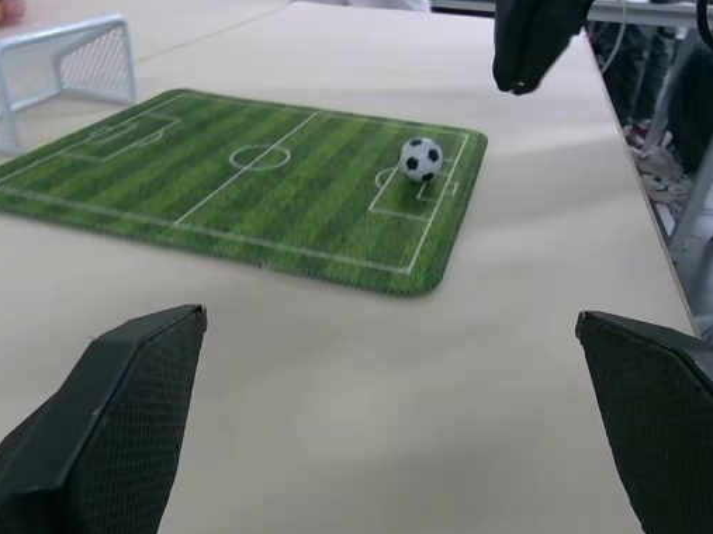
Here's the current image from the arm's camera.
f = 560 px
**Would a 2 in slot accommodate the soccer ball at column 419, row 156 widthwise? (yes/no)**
yes

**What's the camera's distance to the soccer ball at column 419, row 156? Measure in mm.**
approximately 276 mm

